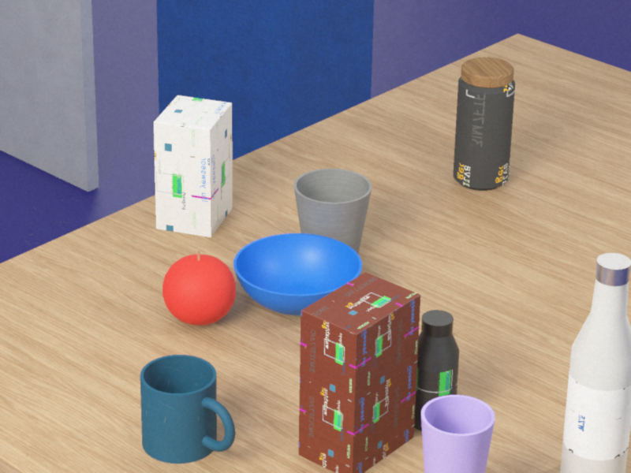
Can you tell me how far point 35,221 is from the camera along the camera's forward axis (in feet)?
13.462

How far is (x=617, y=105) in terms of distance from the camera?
258.1cm

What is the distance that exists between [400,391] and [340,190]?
1.388 feet

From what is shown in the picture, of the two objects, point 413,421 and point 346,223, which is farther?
point 346,223

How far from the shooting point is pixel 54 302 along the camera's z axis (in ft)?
6.904

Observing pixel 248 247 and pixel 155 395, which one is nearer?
pixel 155 395

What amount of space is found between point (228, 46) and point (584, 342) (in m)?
2.149

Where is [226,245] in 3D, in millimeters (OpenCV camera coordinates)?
(-100, 10, 2223)

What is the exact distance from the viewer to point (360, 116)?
2.537 meters

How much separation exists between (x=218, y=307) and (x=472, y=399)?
1.237 feet

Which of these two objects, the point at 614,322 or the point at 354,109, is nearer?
the point at 614,322

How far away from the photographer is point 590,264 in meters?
2.199

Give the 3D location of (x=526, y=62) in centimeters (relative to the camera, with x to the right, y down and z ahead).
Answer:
(29.0, -23.9, 270.1)

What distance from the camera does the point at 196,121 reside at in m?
2.193

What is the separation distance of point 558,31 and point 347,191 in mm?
2969

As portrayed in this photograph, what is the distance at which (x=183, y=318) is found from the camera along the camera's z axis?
2043 millimetres

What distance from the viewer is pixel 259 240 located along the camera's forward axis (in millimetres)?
2139
